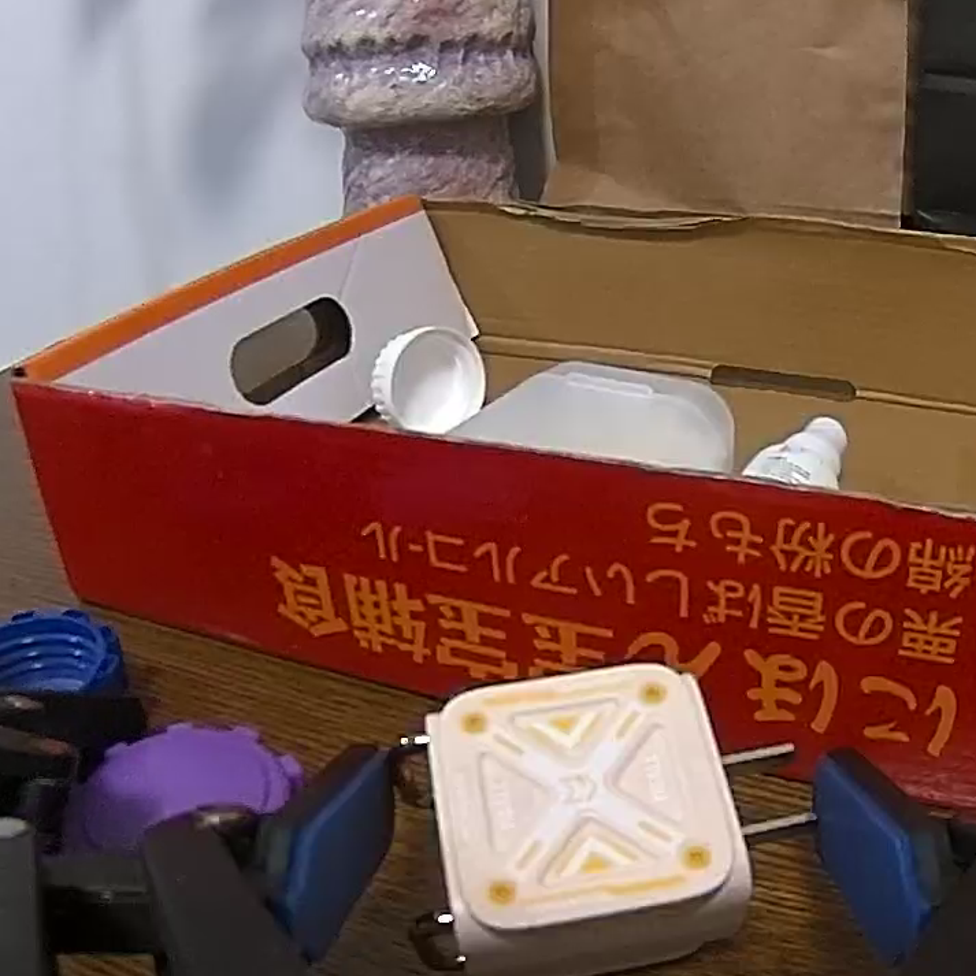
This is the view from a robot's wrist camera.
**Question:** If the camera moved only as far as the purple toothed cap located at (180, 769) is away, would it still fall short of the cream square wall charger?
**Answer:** no

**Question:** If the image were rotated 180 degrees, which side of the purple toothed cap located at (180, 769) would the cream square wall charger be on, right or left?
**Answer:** left

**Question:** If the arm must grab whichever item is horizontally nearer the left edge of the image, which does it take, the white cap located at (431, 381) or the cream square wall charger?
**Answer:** the white cap

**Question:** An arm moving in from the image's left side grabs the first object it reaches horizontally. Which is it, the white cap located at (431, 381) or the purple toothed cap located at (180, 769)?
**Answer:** the purple toothed cap

